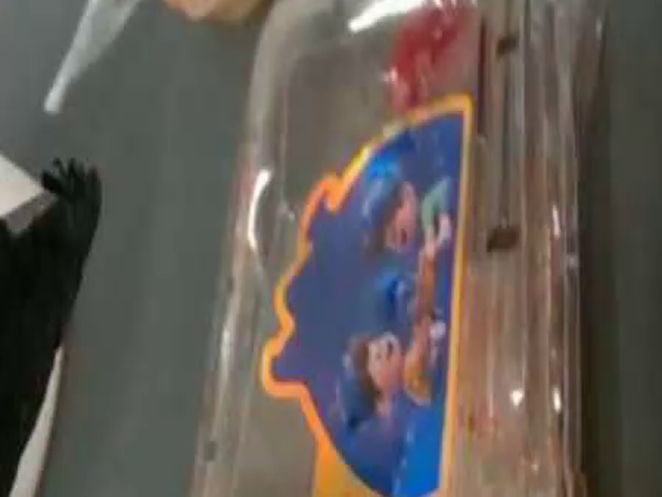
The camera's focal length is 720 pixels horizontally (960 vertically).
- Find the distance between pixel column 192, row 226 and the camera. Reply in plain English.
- Looking through the camera, pixel column 192, row 226 is about 278mm away.
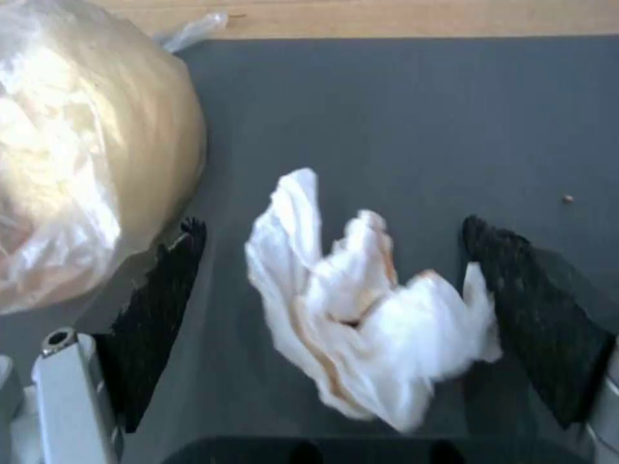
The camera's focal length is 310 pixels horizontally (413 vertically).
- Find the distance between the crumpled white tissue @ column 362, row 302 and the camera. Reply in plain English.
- Looking through the camera, the crumpled white tissue @ column 362, row 302 is about 95mm away.
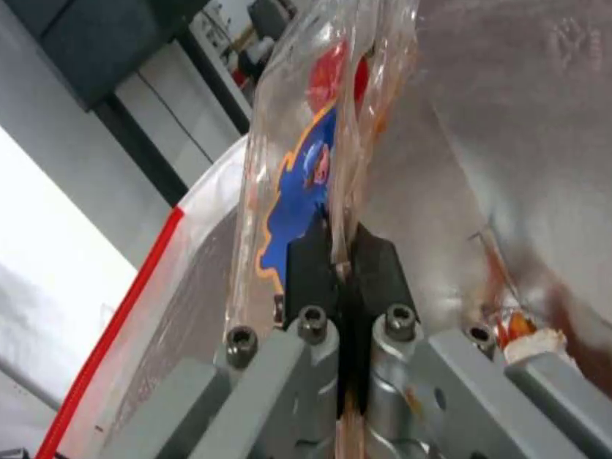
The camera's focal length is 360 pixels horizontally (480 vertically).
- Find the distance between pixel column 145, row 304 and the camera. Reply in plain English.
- Looking through the camera, pixel column 145, row 304 is about 235mm away.
